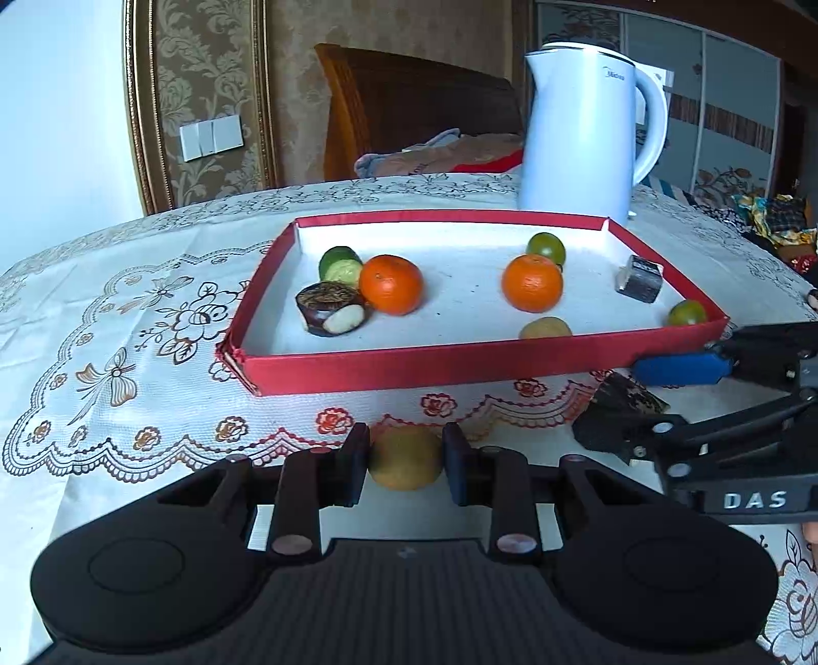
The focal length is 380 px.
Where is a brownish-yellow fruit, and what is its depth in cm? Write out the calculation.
Position in the image: (404, 456)
Edges: (405, 426), (405, 490)
Apparent size = 490 - 426 = 64 px
Physical size ~ 2.4 cm
Depth = focal length * physical size / apparent size = 380 * 2.4 / 64 = 14.2 cm
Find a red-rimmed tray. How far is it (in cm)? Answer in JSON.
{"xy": [461, 317], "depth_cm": 25.6}
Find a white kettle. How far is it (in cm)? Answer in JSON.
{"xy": [581, 146], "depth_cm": 36.2}
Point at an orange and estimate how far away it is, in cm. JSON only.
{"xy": [532, 278], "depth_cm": 24.0}
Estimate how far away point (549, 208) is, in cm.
41.6
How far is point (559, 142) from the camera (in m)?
0.372
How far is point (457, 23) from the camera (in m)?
1.511
